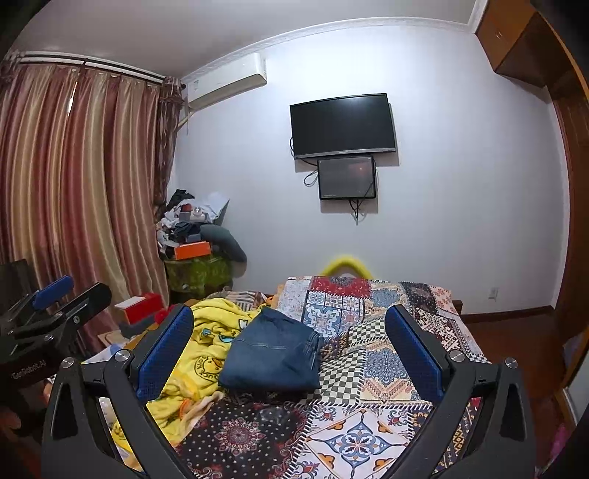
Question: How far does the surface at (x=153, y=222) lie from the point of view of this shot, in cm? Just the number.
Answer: 174.9

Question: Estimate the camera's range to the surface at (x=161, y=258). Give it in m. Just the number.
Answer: 1.677

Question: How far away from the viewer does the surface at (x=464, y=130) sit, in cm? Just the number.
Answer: 107.7

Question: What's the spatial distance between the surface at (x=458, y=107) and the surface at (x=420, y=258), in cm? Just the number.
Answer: 116.3

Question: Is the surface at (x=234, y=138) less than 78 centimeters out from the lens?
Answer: no

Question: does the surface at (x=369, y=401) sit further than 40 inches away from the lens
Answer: no

